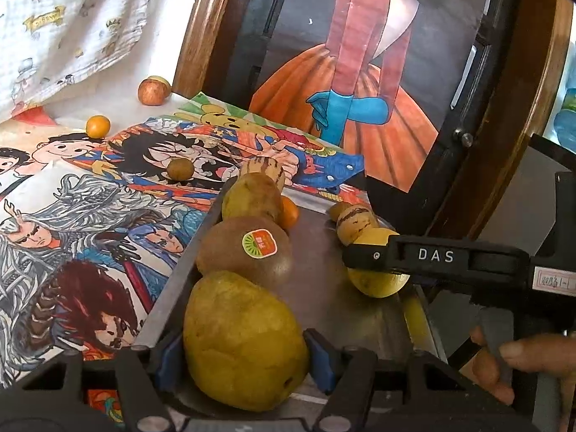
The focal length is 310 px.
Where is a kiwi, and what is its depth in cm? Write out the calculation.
Pixel: (244, 254)
Edge pixels: (202, 236), (291, 259)
Size in pixels = √((291 − 202)² + (259 − 236)²) = 92 px
True size ≈ 5.7 cm
Distance = focal length × true size / size in pixels = 310 × 5.7 / 92 = 19.2 cm
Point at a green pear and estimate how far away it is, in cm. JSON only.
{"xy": [244, 341], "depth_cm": 11.4}
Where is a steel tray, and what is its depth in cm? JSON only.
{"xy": [330, 300], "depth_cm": 22.8}
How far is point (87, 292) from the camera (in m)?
0.16
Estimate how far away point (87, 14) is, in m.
0.31
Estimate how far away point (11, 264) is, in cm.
15.6
